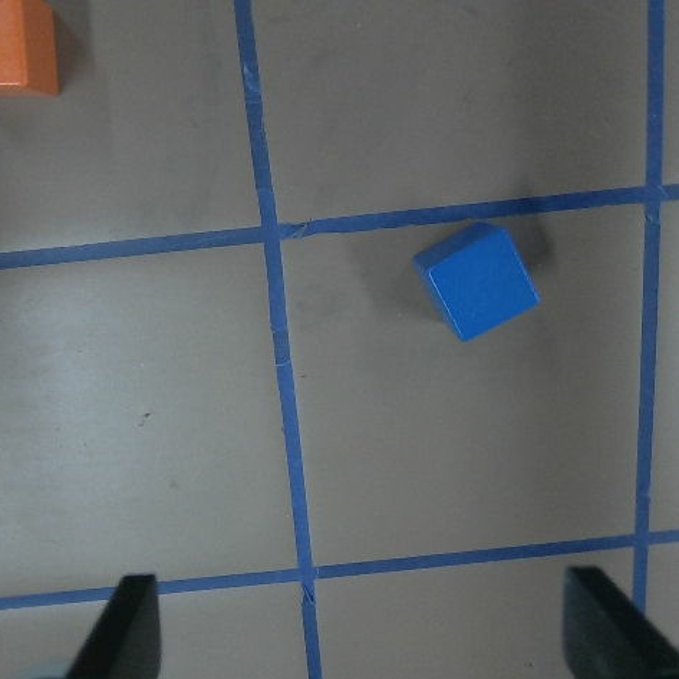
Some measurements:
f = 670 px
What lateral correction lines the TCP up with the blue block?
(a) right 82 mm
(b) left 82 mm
(a)
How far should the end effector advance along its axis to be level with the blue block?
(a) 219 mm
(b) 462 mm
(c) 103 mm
(a)
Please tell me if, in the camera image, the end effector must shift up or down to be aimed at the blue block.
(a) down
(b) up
(b)
